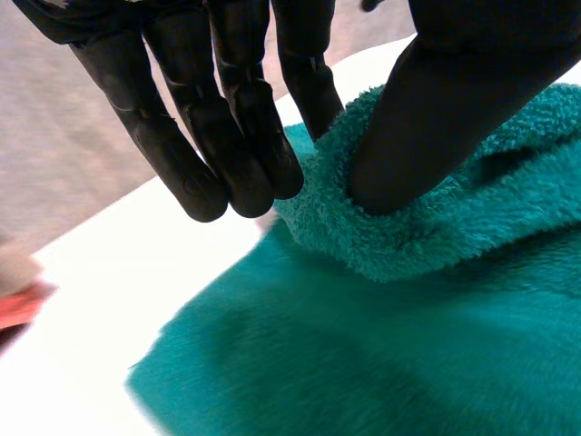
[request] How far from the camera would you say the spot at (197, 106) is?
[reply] roughly 4.9 in
